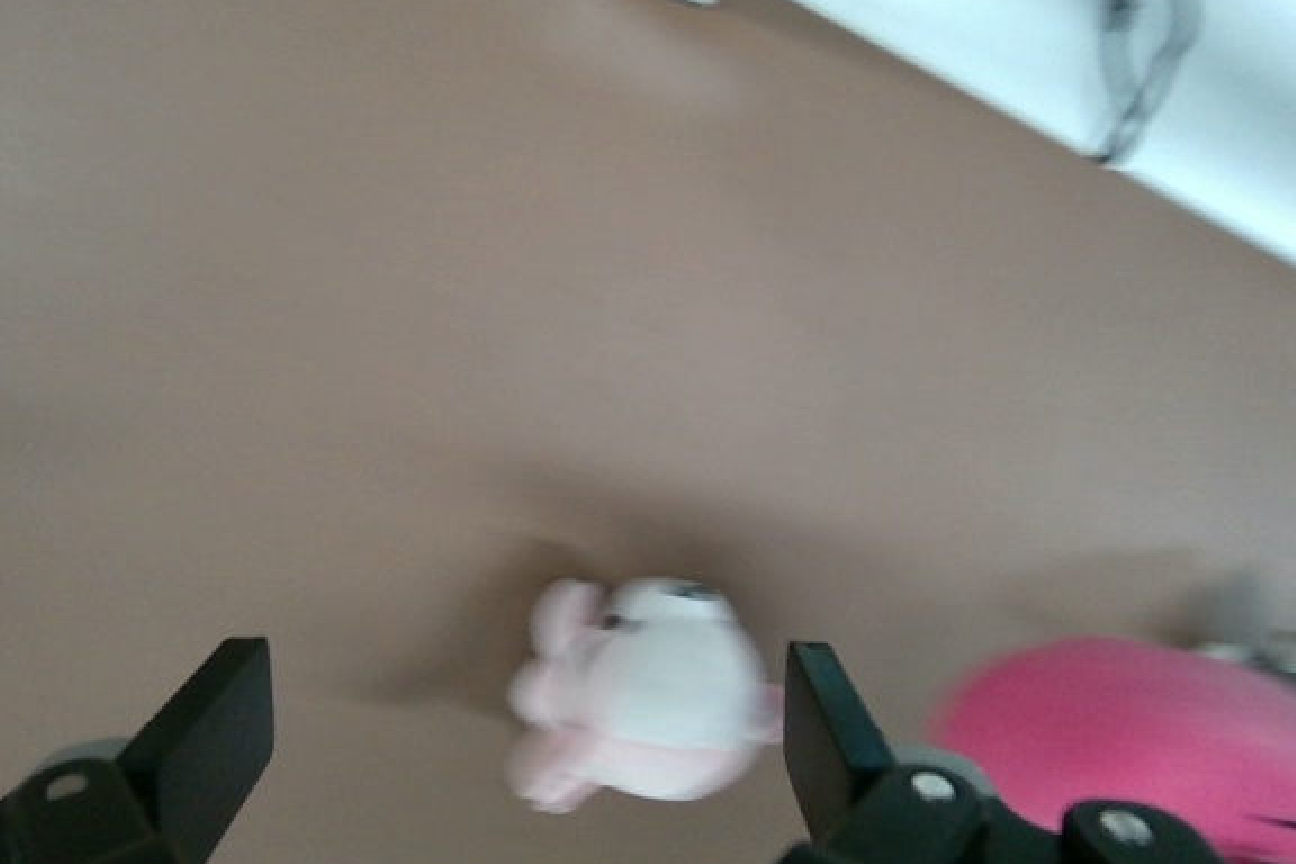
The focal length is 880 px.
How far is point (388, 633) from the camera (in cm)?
54.2
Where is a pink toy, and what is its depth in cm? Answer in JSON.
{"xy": [644, 700], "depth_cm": 43.3}
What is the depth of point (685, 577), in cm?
60.3
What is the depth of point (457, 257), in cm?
54.2
